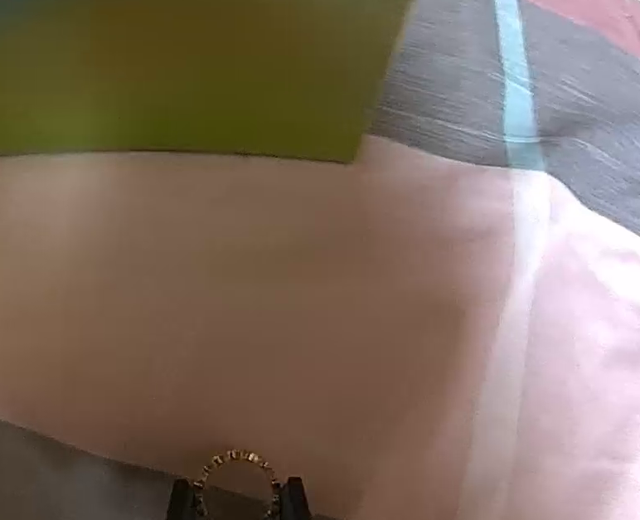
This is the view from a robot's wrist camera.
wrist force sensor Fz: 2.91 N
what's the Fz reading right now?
The wrist force sensor reads 2.91 N on Fz.
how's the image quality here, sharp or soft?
Soft, a bit blurry
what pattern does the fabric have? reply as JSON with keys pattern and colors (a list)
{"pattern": "large color blocks with a stripe", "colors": ["pink", "grey", "light blue", "white"]}
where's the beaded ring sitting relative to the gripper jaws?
It's between the two dark gripper jaws.
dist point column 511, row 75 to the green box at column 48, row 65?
The estimated distance from the green box at column 48, row 65 to point column 511, row 75 is 7.5 inches.
